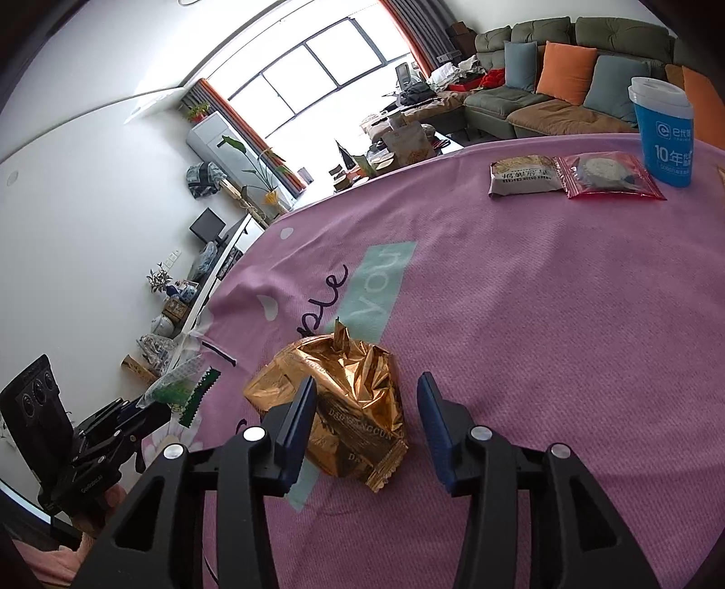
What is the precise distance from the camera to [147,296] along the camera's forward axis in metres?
1.629

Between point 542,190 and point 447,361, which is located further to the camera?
point 542,190

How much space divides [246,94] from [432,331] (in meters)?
5.017

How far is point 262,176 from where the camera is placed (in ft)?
9.288

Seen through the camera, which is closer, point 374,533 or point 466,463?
point 466,463

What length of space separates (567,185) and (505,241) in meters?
0.067

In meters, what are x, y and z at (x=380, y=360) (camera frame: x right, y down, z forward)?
(0.007, 0.021, 0.125)

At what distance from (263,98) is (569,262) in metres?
5.038

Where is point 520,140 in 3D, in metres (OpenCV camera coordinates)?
(0.138, -0.154, 0.183)

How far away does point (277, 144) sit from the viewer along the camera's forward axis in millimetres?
3799

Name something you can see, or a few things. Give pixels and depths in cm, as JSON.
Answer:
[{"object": "gold wrapper", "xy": [335, 399], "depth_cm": 10.8}]

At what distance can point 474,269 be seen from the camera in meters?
0.145

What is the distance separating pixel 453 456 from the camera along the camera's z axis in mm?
68

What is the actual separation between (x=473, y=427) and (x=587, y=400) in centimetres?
5.0

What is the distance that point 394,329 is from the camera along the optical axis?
15.2cm

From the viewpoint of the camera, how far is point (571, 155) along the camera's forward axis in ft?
0.473

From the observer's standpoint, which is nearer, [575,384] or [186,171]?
[575,384]

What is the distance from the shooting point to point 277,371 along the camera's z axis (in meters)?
0.126
